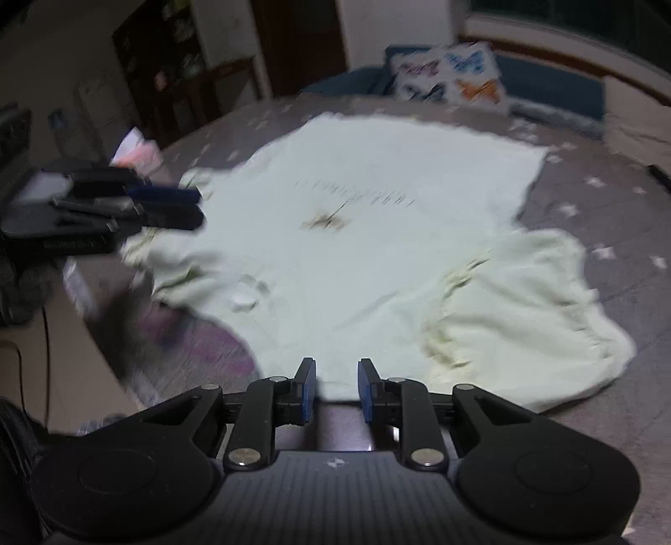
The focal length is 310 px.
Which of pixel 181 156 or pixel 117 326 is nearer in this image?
pixel 117 326

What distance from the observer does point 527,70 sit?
1.175 m

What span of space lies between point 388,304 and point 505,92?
1.737 meters

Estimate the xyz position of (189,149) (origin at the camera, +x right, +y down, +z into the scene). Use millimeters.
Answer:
(-319, -306, 575)

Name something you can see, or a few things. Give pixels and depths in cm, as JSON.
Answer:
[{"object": "tissue box", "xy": [139, 151], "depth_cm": 49.2}]

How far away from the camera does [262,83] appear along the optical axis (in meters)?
2.428

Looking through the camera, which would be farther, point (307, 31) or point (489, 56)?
point (307, 31)

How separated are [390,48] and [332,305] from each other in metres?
2.100

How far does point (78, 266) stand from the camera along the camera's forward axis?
13.78 inches

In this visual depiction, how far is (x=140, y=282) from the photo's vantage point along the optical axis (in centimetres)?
28.6

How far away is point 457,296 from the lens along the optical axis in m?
0.206

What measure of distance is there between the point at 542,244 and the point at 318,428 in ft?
0.731

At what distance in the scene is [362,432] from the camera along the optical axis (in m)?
0.162

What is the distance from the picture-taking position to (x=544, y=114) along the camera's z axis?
50.04 inches

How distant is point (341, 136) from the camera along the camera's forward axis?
17.76 inches

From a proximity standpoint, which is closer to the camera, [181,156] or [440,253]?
[440,253]

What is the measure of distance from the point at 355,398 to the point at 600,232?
0.302 metres

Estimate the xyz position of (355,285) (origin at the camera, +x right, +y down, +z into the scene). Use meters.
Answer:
(0.014, -0.004, 0.233)
